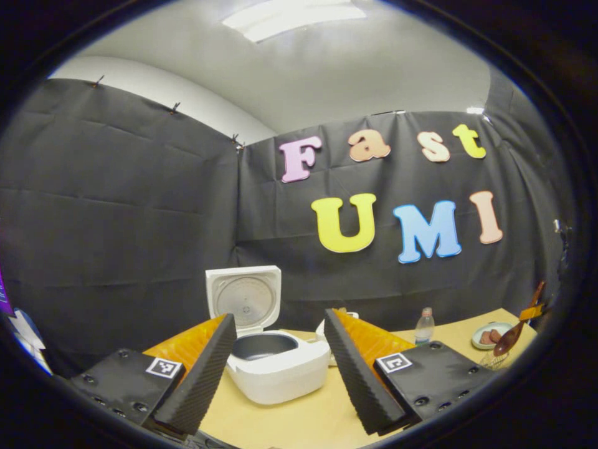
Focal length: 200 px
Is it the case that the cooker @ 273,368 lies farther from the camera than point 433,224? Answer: no
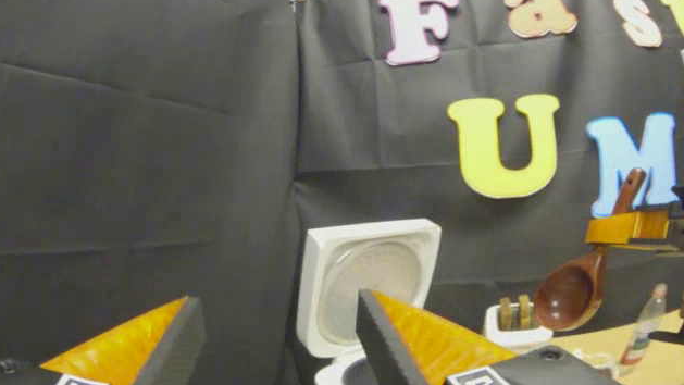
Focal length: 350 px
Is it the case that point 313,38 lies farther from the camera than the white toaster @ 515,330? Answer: yes
